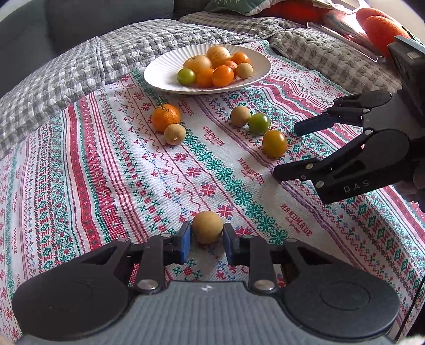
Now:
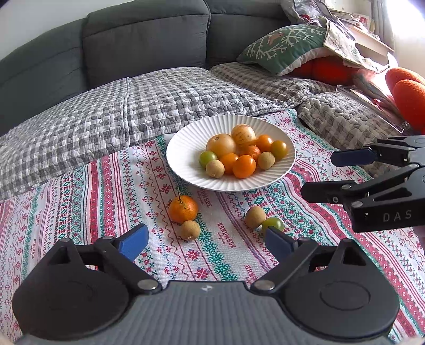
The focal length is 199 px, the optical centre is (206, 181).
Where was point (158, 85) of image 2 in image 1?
[128, 35]
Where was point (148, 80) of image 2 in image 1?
[117, 34]
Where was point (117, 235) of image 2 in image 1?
[100, 155]
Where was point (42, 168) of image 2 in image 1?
[19, 126]
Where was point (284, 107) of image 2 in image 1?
[256, 38]
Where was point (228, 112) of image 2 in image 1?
[200, 44]
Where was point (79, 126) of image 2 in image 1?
[53, 78]
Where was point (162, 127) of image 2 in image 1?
[137, 63]
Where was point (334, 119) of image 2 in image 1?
[306, 46]
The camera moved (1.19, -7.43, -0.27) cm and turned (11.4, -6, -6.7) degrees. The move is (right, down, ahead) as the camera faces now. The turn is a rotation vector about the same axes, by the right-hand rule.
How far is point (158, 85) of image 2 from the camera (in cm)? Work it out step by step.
In image 1: (128, 35)
Lens distortion: too large to triangulate
Estimated depth ≈ 58.9 cm
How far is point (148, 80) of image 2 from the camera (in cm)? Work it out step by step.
In image 1: (117, 34)
Lens distortion: too large to triangulate
Estimated depth ≈ 66.5 cm
